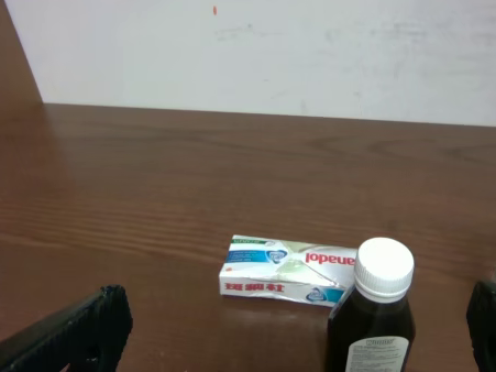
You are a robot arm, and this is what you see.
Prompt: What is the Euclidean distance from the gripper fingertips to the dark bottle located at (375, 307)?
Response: That's about 109 mm.

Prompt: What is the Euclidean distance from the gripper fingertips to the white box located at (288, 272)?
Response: That's about 191 mm.

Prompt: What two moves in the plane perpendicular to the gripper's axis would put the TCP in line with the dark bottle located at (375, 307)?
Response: Move 45 mm right and 73 mm down.

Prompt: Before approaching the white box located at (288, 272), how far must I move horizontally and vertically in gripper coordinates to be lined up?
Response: It's 1 mm left and 121 mm down.

